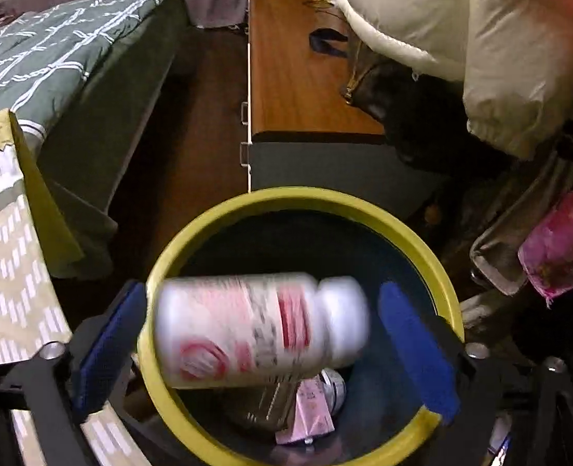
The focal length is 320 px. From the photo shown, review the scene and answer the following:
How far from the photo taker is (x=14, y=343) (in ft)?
0.40

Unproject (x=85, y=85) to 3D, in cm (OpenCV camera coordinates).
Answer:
(-53.7, -38.5, 66.5)

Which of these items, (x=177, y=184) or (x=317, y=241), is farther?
(x=177, y=184)

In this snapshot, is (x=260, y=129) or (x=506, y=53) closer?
(x=506, y=53)

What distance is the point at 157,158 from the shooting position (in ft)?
4.39

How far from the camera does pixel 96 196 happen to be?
2.429 feet

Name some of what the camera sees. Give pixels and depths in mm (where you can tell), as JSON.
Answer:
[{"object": "white bottle", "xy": [258, 329]}, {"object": "pink packet", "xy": [310, 417], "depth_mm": 271}, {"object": "trash bin", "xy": [440, 277], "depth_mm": 233}]

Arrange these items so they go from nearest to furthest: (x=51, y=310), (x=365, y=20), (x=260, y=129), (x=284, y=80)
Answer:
(x=51, y=310) < (x=365, y=20) < (x=260, y=129) < (x=284, y=80)

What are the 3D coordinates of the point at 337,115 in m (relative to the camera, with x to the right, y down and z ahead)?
(0.099, -0.221, 0.572)

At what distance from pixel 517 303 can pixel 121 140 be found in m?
1.06

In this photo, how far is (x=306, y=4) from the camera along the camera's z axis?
110.3 centimetres

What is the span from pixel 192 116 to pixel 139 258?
0.88m

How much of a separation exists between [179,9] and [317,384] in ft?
6.43

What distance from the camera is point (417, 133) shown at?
351mm

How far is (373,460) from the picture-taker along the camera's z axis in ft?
0.50

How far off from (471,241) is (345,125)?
0.30 m

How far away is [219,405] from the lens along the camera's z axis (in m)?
0.27

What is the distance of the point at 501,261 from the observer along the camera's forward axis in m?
0.28
